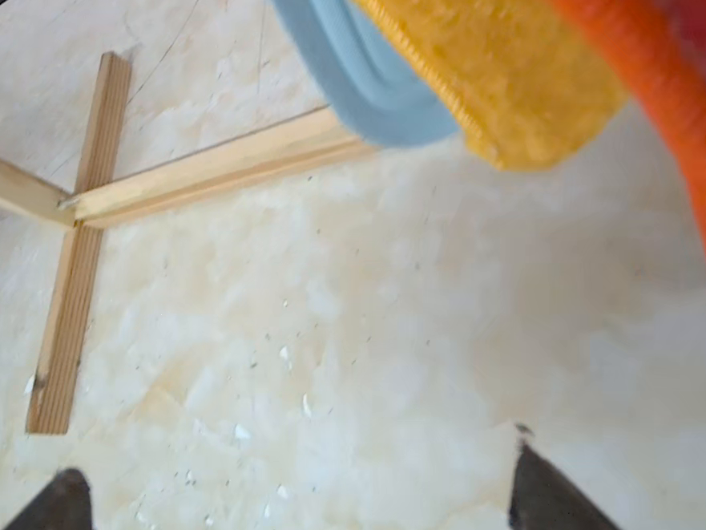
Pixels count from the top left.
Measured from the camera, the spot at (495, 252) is 10 in away.
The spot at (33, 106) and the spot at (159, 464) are 15 in apart.
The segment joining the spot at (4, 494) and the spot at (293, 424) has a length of 9 in.
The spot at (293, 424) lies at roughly 11 in from the camera.
